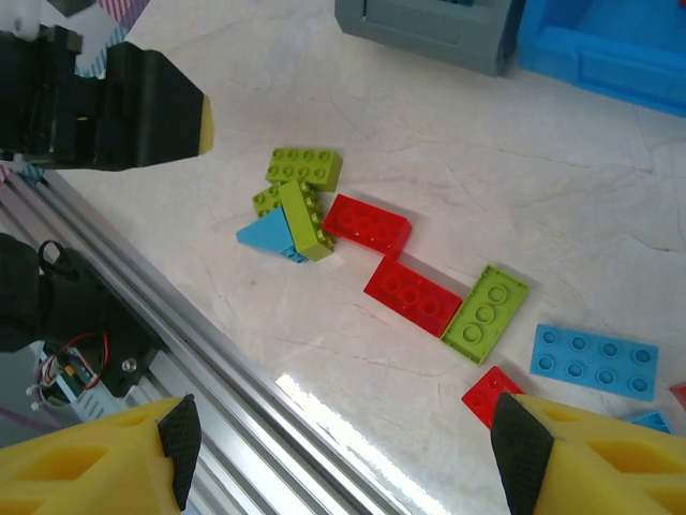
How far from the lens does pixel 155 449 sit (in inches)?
2.88

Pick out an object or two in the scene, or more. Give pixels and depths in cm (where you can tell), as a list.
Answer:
- small red brick (492, 396)
- aluminium rail (215, 366): 37.6 cm

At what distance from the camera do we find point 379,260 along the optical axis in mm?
338

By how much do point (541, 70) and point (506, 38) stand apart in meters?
0.033

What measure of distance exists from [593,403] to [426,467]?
0.374 feet

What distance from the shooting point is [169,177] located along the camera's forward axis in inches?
18.20

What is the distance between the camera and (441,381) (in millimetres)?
296

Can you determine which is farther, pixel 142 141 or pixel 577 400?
pixel 577 400

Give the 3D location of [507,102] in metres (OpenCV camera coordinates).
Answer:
(0.133, -0.123, 0.329)

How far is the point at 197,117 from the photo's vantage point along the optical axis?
23.7 cm

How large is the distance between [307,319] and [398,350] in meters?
0.081

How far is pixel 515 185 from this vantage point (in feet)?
1.018

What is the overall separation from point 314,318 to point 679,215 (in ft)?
0.857

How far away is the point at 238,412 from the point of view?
0.355 metres

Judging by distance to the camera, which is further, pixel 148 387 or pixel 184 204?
pixel 184 204

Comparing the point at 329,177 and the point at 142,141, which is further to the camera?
the point at 329,177

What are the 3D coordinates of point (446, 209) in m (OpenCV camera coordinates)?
(0.084, -0.038, 0.326)

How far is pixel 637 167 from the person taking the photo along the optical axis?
28.0 centimetres
